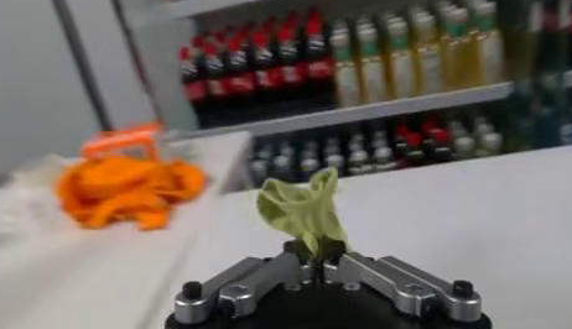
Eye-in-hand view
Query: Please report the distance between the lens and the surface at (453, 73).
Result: roughly 105.5 centimetres
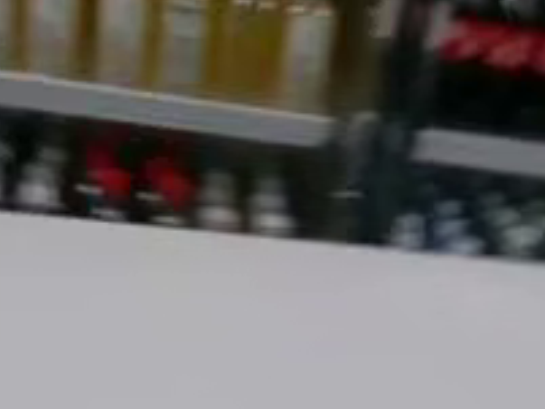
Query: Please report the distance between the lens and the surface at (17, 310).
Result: roughly 47.5 centimetres
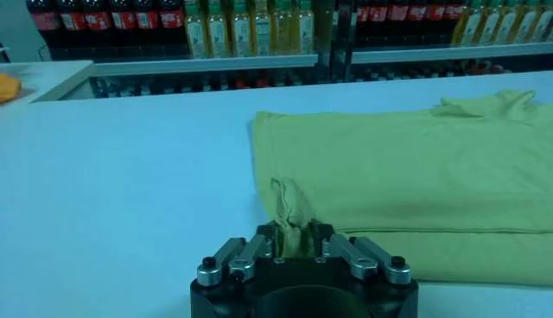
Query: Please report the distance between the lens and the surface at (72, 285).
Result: roughly 26.0 centimetres
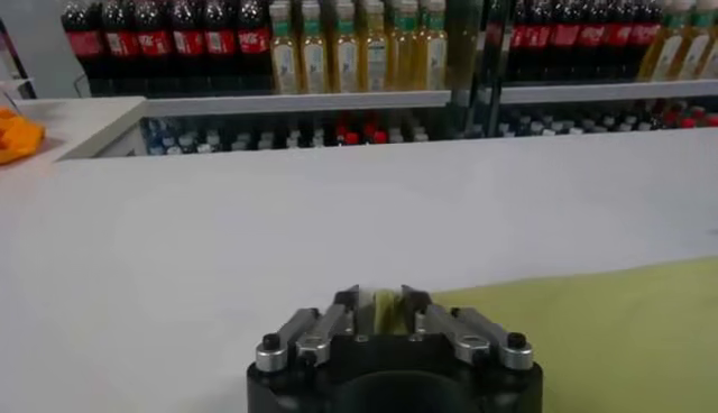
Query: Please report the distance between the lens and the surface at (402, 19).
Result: roughly 86.0 centimetres
